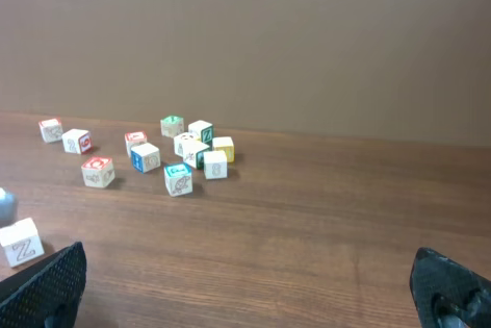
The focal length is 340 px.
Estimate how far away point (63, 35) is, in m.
0.61
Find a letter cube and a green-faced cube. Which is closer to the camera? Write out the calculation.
Letter cube: at (176, 172), depth ≈ 43.2 cm
Green-faced cube: at (202, 128), depth ≈ 55.4 cm
Comparison: 43.2 < 55.4
Answer: letter cube
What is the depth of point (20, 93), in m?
0.68
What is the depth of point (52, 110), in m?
0.69
